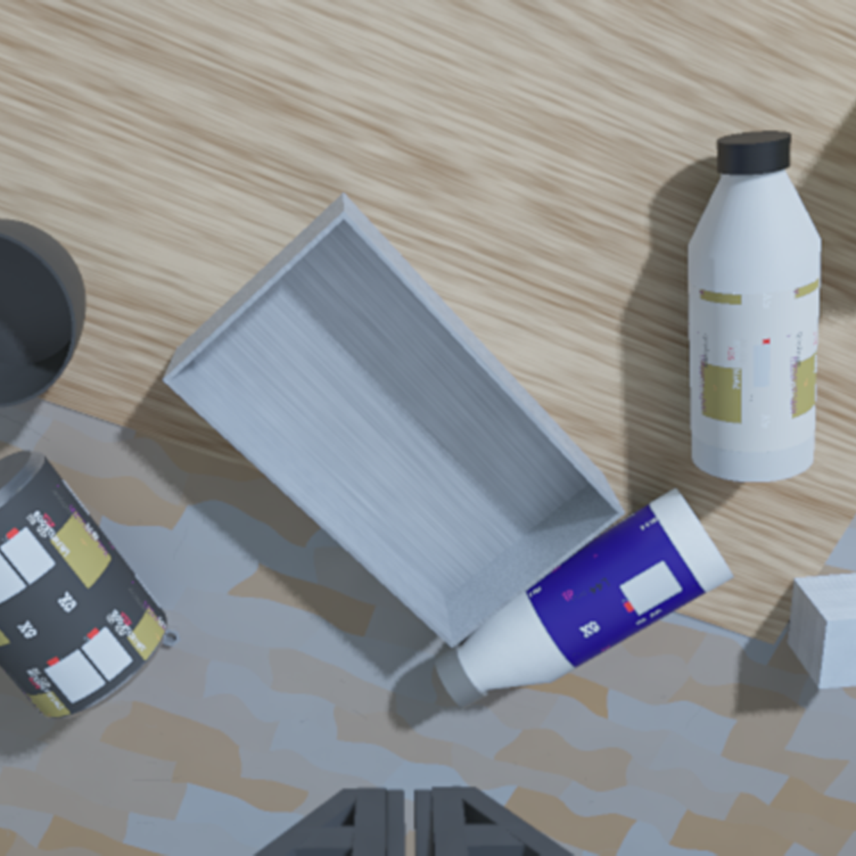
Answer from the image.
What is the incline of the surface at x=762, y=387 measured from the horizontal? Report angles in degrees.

12 degrees

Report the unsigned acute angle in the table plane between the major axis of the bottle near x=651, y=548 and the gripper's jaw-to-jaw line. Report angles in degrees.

33 degrees

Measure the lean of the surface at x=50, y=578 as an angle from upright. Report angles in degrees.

53 degrees

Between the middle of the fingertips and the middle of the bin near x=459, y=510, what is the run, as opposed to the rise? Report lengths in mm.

107 mm

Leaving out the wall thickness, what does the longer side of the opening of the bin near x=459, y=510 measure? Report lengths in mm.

188 mm

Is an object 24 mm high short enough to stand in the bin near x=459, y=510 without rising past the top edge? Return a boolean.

true

